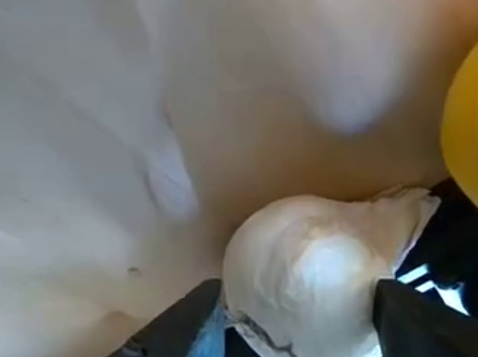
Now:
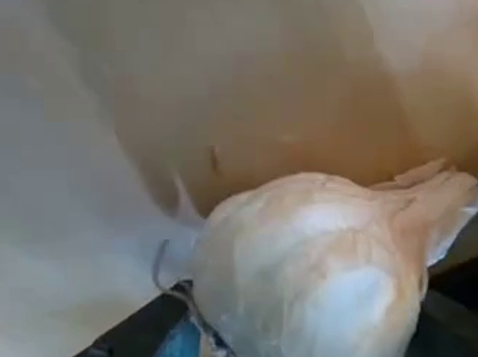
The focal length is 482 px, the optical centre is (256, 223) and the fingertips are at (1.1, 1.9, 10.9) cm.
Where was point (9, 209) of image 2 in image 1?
out of view
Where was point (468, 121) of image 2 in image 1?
[406, 59]
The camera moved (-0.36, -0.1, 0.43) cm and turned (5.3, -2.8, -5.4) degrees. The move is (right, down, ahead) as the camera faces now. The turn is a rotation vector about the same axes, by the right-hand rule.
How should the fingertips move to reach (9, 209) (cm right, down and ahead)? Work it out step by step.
In image 1: out of view, so can't triangulate
Estimated depth ~ 9.3 cm
Right of the camera = (x - centre x) * depth / focal length = (9 - 256) * 9.3 / 482 = -4.8 cm
Down from the camera = (y - centre y) * depth / focal length = (209 - 223) * 9.3 / 482 = -0.3 cm
From the fingertips = (right, down, depth) - fingertips = (-4.8, -0.3, 9.3) - (1.1, 1.9, 10.9) = (-5.9, -2.2, -1.6) cm
Is that point where the fingertips would close? no
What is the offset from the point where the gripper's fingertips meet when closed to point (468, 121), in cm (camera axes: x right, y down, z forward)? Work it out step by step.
In image 1: (406, 59)
Lens distortion: small
With the camera's turn undone = (406, 59) rotated by (-5.3, 2.8, 5.4) degrees = (441, 121)
Shift in x = 441 - 468 = -27 px
Pixels from centre = 441 - 256 = 185 px
Depth = (focal length * move right - pixels from centre * move ahead) / shift = (482 * (-0.36) - 185 * 0.43) / (-27) = (-173.52 - 79.55) / (-27) = -253.07 / (-27) = 9.4 cm
Right of the camera = (x - centre x) * depth / focal length = (468 - 256) * 9.4 / 482 = 4.1 cm
Down from the camera = (y - centre y) * depth / focal length = (121 - 223) * 9.4 / 482 = -2.0 cm
From the fingertips = (right, down, depth) - fingertips = (4.1, -2.0, 9.4) - (1.1, 1.9, 10.9) = (3.0, -3.9, -1.5) cm
Is that point where the fingertips would close? no
